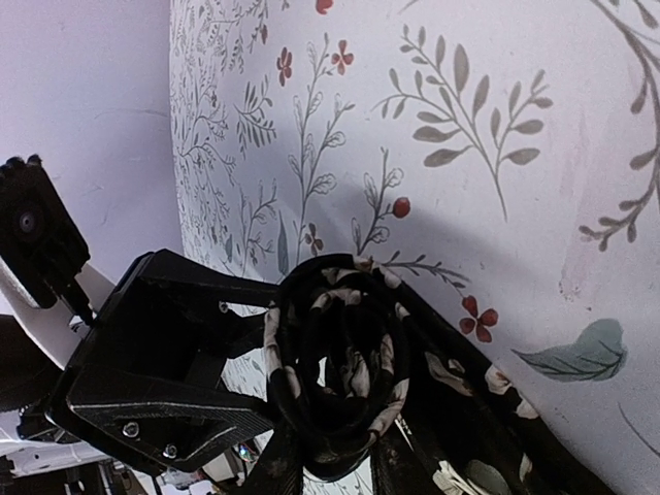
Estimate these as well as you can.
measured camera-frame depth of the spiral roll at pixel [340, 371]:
9.8 cm
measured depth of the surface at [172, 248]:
58.5 cm
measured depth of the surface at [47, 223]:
10.8 cm
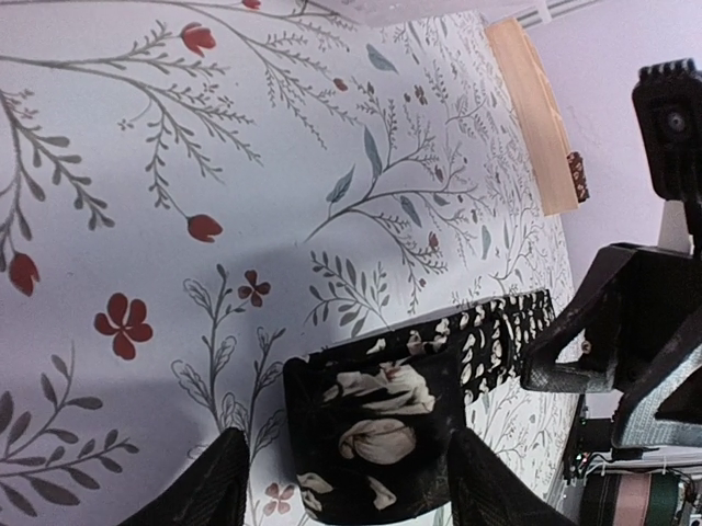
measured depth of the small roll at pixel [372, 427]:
9.5 cm
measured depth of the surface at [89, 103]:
8.6 cm
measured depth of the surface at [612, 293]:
12.2 cm
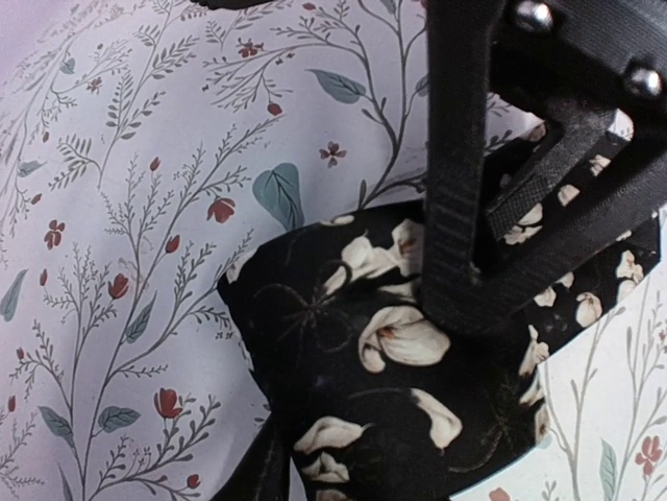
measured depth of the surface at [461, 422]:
5.9 cm
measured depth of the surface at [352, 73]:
15.4 cm
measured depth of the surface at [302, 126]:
14.6 cm
